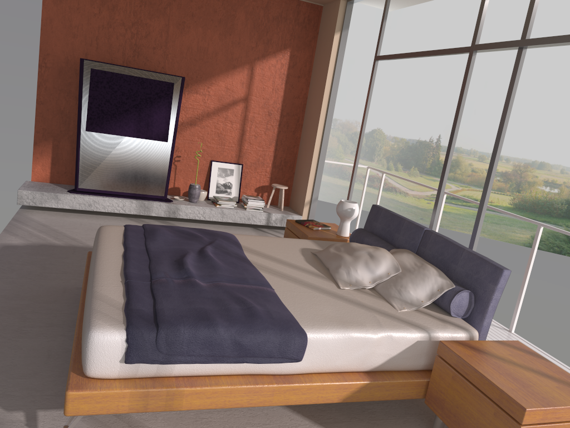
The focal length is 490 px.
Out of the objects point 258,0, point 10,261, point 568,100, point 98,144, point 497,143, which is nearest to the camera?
point 497,143

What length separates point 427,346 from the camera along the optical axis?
111 inches

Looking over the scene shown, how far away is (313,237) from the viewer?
181 inches

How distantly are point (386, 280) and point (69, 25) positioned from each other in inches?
196

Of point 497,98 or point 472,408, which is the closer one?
point 472,408

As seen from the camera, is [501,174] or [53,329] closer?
[53,329]

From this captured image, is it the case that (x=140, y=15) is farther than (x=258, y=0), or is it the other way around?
(x=258, y=0)

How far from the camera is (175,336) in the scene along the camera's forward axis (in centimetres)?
230

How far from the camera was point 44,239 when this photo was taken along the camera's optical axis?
16.4ft

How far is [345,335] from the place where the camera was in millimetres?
2634

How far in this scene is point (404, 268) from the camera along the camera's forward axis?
338cm

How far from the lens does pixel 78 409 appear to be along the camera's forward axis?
7.19 feet

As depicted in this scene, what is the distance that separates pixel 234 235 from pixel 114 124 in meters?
2.76

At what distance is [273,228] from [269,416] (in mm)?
4413

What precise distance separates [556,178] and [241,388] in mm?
21799

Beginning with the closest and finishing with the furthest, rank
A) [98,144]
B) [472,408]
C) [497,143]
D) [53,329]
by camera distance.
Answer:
1. [472,408]
2. [53,329]
3. [497,143]
4. [98,144]

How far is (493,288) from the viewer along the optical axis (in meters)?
3.02

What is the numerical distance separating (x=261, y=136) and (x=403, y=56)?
8.34 feet

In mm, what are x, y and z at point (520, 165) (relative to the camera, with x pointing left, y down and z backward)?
(-10075, -2063, -21148)

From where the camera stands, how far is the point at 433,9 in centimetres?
2153

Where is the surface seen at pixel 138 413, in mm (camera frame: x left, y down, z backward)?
(764, 1039, -2570)

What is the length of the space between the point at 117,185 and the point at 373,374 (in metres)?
4.40

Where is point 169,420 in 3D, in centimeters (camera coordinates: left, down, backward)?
(60, 107, -256)
